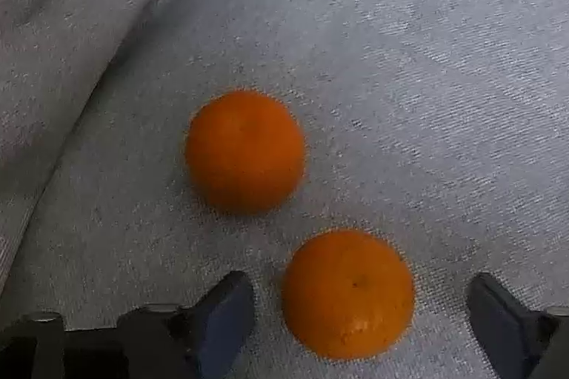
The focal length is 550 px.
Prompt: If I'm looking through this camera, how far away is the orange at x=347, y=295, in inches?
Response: ~5.7 inches

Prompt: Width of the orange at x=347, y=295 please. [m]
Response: ~0.037 meters

